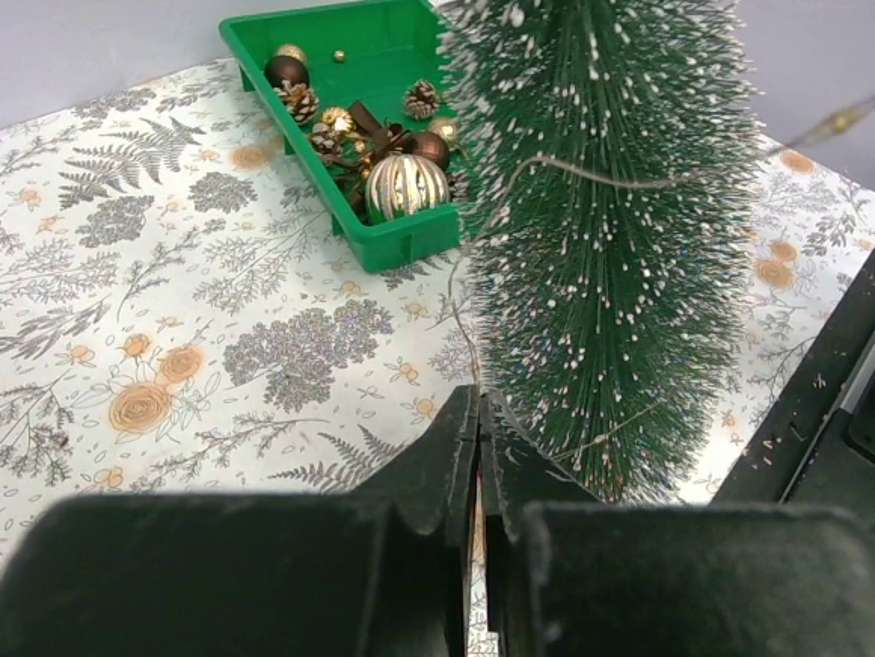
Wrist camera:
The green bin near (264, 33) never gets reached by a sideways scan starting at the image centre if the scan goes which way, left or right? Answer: Right
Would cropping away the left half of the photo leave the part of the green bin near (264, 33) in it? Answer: No
